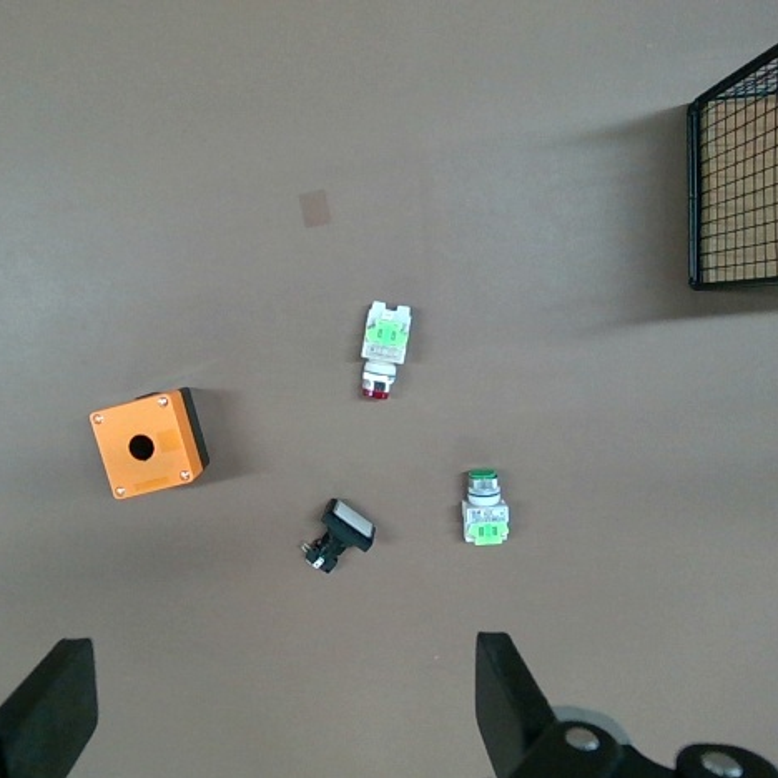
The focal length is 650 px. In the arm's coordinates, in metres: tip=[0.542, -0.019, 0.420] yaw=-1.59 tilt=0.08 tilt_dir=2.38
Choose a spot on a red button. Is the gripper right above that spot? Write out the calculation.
Red button: pixel (381, 346)
Spot straight below the gripper: (344, 406)
Error right in the picture ≈ 0.033 m
Error up in the picture ≈ 0.056 m
Picture right, in the arm's axes = (cos(yaw), sin(yaw)) = (cos(-1.59), sin(-1.59)) = (-0.019, -1.000)
Picture up, in the arm's axes = (-sin(yaw), cos(yaw)) = (1.000, -0.019)
Move = error right × picture right + error up × picture up = 0.033 × (-0.019, -1.000) + 0.056 × (1.000, -0.019) = (0.055, -0.034) m
Target = tip + move = (0.542, -0.019) + (0.055, -0.034) = (0.597, -0.053) m
Length of the move = √(0.055² + (-0.034)²) = 0.065 m
Lined up (within 0.02 m)? 0.065 ≥ 0.02, so no
